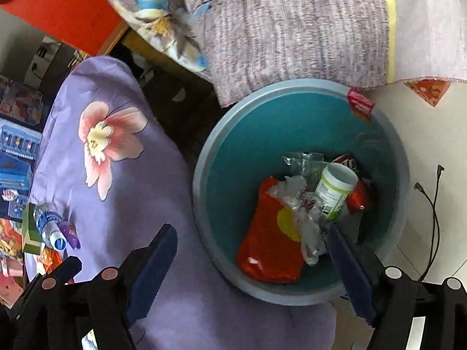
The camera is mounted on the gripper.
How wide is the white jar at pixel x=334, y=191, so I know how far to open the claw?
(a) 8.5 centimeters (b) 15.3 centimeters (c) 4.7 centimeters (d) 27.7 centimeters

c

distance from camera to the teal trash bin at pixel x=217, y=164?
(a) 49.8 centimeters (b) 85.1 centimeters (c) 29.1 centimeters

c

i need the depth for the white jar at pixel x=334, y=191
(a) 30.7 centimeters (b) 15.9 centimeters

a

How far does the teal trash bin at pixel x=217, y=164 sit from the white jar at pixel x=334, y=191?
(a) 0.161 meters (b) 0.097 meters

a

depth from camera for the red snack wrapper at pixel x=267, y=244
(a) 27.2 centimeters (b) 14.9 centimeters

a

